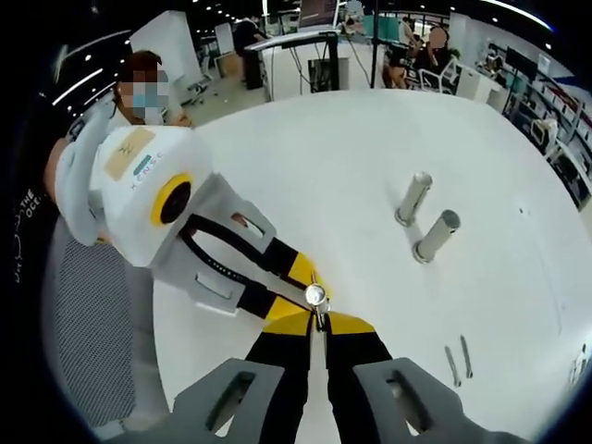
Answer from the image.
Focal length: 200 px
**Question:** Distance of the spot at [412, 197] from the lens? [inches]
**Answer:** 7 inches

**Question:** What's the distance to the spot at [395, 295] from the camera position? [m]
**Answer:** 0.16 metres

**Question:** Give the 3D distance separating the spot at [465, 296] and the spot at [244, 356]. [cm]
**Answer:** 23 centimetres

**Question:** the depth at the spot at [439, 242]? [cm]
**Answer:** 14 centimetres

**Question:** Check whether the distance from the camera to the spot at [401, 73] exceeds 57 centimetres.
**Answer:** yes

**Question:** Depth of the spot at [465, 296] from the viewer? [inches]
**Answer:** 6 inches

